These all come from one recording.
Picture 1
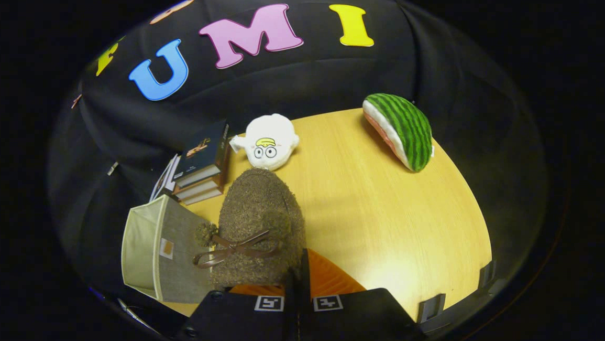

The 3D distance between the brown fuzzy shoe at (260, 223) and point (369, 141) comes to 17.9 in.
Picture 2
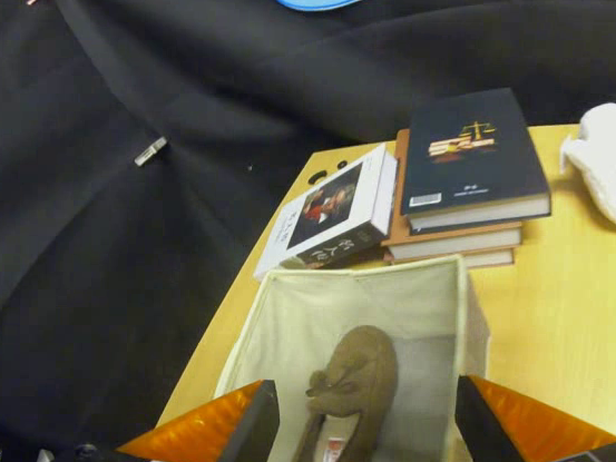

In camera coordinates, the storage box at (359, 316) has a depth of 13.7 in.
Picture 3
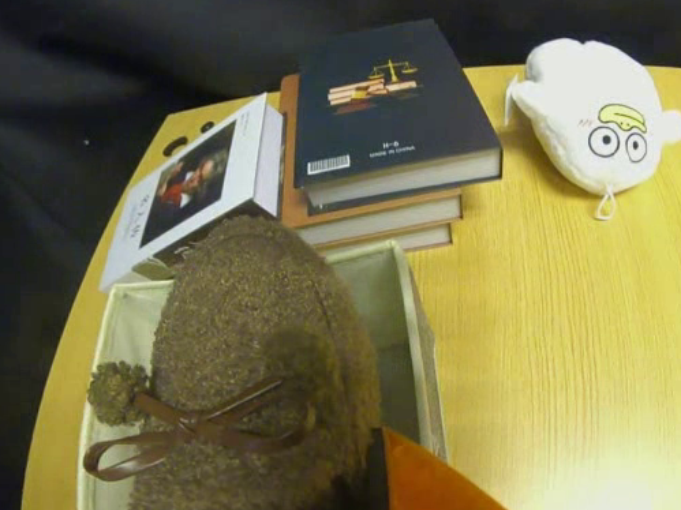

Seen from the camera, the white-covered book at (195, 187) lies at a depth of 17.6 in.
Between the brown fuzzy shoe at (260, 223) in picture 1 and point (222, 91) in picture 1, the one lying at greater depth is point (222, 91) in picture 1.
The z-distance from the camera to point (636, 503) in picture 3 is 9.1 in.
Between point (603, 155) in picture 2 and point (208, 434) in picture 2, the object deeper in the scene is point (603, 155) in picture 2.
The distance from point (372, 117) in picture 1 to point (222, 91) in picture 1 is 23.9 in.
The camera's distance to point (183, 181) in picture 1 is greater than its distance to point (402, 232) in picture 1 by 5.0 in.
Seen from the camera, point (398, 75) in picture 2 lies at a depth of 26.4 in.
